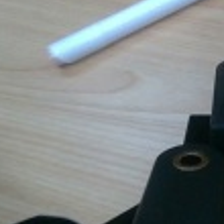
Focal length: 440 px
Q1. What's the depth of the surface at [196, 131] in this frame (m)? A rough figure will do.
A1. Somewhere near 0.09m.

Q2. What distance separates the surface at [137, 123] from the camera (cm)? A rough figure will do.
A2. About 20cm from the camera.

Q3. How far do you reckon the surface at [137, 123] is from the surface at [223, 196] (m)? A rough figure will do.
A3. Around 0.14m.

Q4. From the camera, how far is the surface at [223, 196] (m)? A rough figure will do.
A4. Around 0.06m.

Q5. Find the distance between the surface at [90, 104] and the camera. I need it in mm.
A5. Looks like 216mm.

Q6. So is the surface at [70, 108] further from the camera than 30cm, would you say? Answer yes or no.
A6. no

